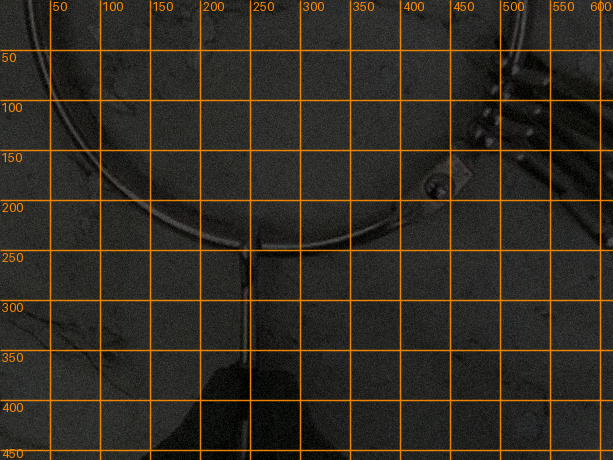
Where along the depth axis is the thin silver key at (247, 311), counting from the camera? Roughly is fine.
The depth is 15 cm.
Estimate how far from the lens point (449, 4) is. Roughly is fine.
The camera is 12 cm from point (449, 4).
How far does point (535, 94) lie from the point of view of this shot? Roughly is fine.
I'd say 12 cm.
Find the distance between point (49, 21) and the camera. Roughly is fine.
13 cm, roughly.
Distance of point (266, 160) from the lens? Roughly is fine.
Roughly 14 cm.
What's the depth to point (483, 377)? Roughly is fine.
I'd estimate 15 cm.
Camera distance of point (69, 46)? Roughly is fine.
The camera is 13 cm from point (69, 46).
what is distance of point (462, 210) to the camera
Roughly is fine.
Depth: 14 cm.
